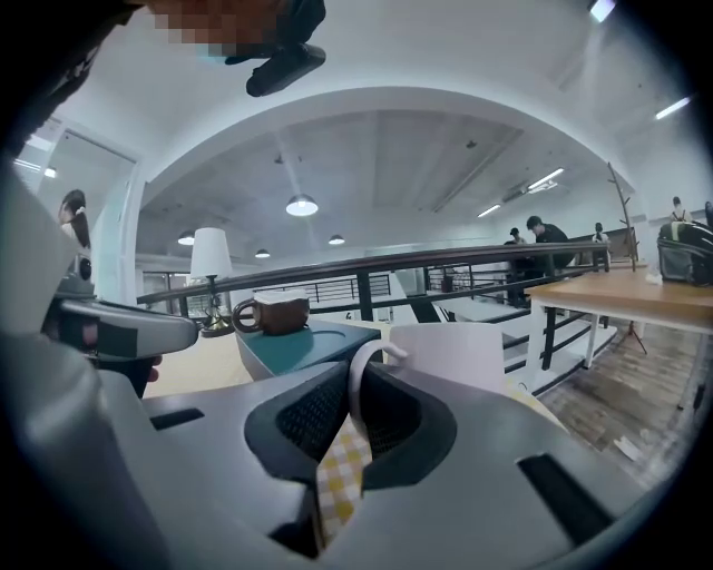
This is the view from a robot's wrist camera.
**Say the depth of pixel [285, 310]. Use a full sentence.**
From where the picture was taken, pixel [285, 310] is about 243 mm away.

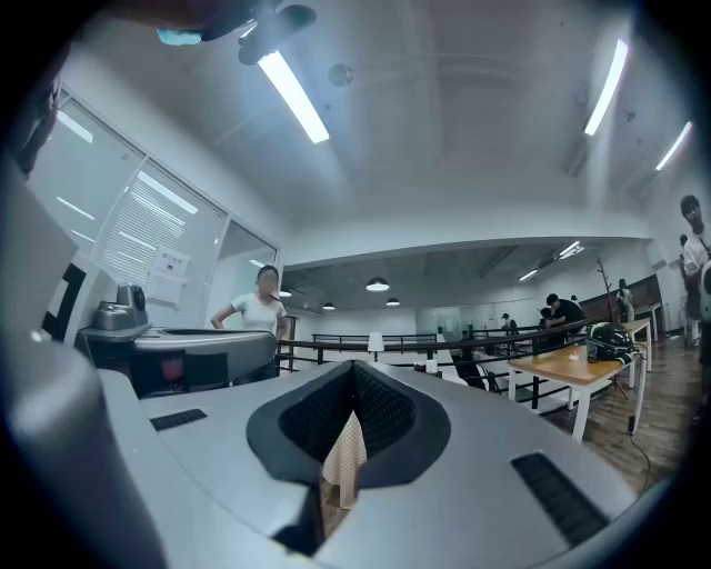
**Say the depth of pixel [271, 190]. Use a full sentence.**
From where the picture was taken, pixel [271, 190] is about 2444 mm away.

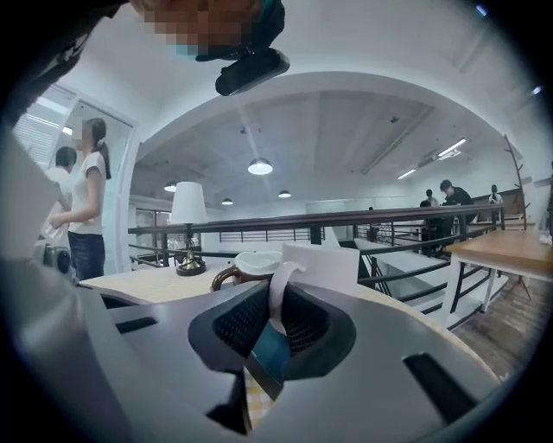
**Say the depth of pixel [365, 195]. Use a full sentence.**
From where the picture was taken, pixel [365, 195] is about 5681 mm away.

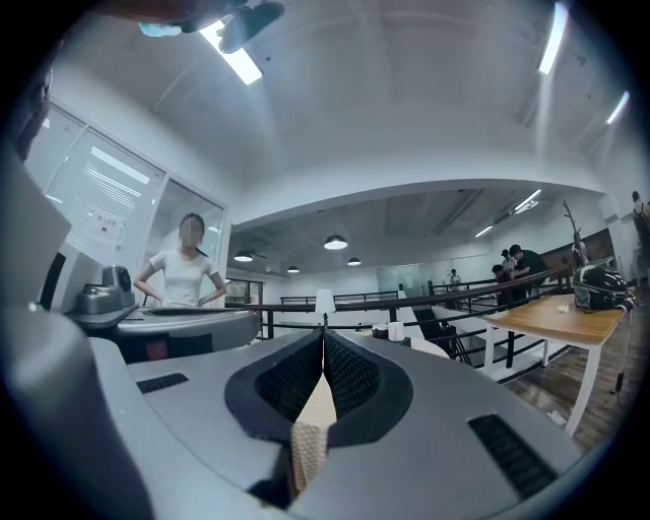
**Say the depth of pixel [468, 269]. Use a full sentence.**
From where the picture was taken, pixel [468, 269] is about 5416 mm away.

